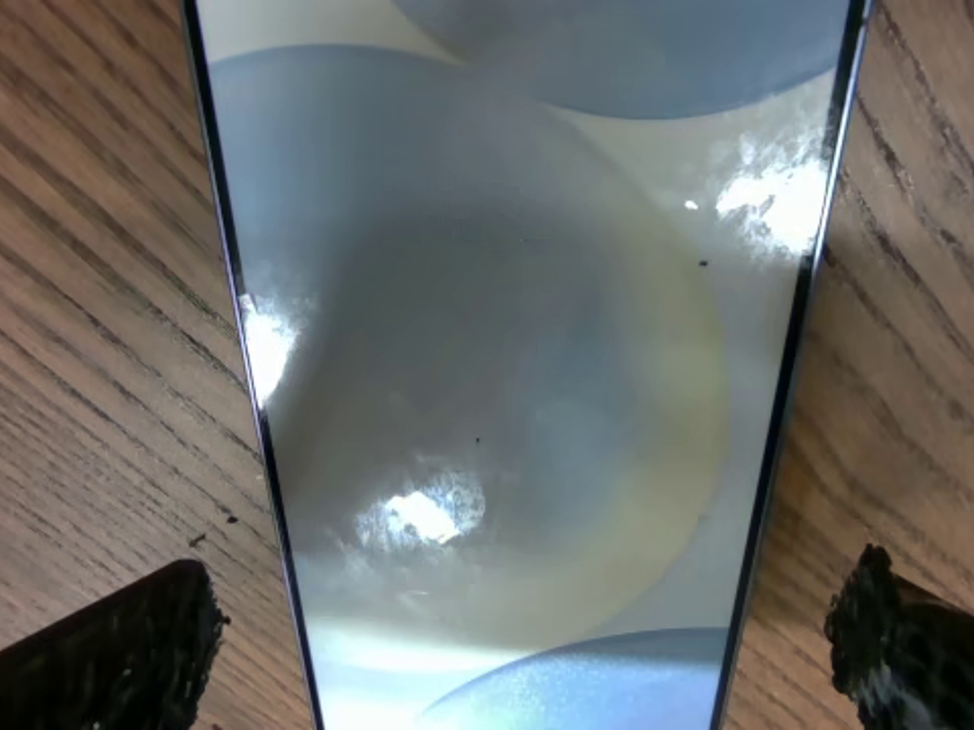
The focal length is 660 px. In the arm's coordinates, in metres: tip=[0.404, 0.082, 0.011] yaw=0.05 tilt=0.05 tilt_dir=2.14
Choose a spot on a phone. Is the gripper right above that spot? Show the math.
Phone: at (524, 175)
Where the gripper would land: (534, 543)
Offset right in the picture ≈ -0.002 m
Offset up in the picture ≈ 0.058 m
Picture right, in the arm's axes = (cos(yaw), sin(yaw)) = (cos(0.05), sin(0.05)) = (0.999, 0.050)
Picture up, in the arm's axes = (-sin(yaw), cos(yaw)) = (-0.050, 0.999)
Move = offset right × picture right + offset up × picture up = -0.002 × (0.999, 0.050) + 0.058 × (-0.050, 0.999) = (-0.005, 0.058) m
Goal = tip + move = (0.404, 0.082) + (-0.005, 0.058) = (0.399, 0.140) m
Distance to move = √((-0.005)² + 0.058²) = 0.058 m
Lined up (within 0.02 m)? 0.058 ≥ 0.02, so no
